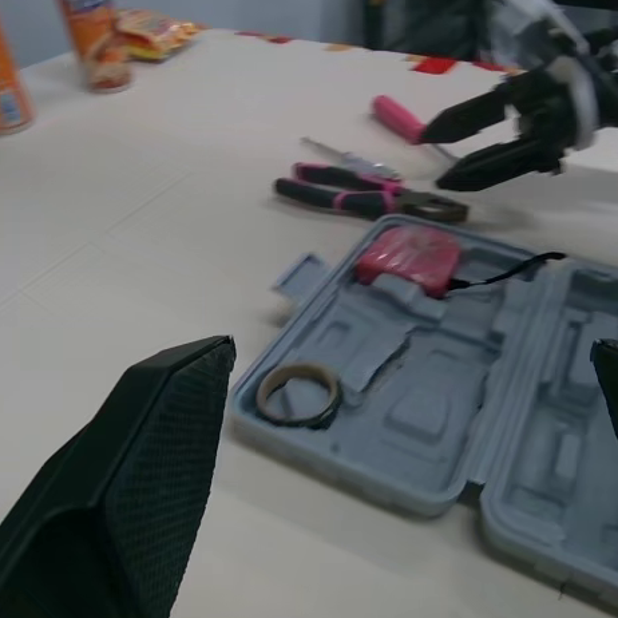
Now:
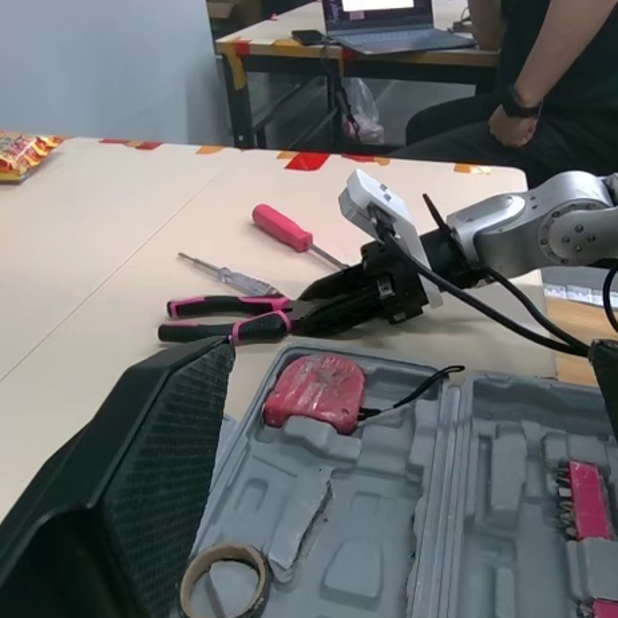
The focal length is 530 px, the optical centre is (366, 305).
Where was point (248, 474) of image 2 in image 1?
[332, 317]
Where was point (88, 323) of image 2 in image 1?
[207, 179]
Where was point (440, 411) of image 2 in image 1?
[532, 292]
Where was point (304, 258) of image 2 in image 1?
[416, 150]
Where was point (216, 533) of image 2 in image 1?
[295, 356]
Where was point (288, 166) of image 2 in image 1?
[414, 68]
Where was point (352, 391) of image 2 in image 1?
[445, 260]
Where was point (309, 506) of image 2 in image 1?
[386, 349]
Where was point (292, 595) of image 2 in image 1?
[357, 419]
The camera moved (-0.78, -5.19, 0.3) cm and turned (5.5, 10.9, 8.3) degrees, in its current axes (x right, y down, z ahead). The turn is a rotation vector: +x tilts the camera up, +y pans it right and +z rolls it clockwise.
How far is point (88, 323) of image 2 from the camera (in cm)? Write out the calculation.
In image 1: (207, 179)
Lens distortion: small
With the camera's turn undone = (207, 179) rotated by (-5.5, -10.9, -8.3) degrees = (79, 257)
Parallax in y = 257 − 323 = -66 px
Pixels from centre = 257 − 305 = -48 px
Depth = (focal length × move down − pixels from centre × move ahead) ÷ parallax = (530 × (-5.19) − (-48) × 0.3) ÷ (-66) = (-2750.7 − (-14.4)) ÷ (-66) = -2736.3 ÷ (-66) = 41.5 cm
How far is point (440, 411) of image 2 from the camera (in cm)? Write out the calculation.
In image 1: (532, 292)
Lens distortion: small
With the camera's turn undone = (532, 292) rotated by (-5.5, -10.9, -8.3) degrees = (427, 327)
Parallax in y = 327 − 411 = -84 px
Pixels from centre = 327 − 305 = 22 px
Depth = (focal length × move down − pixels from centre × move ahead) ÷ parallax = (530 × (-5.19) − 22 × 0.3) ÷ (-84) = (-2750.7 − 6.6) ÷ (-84) = -2757.3 ÷ (-84) = 32.8 cm
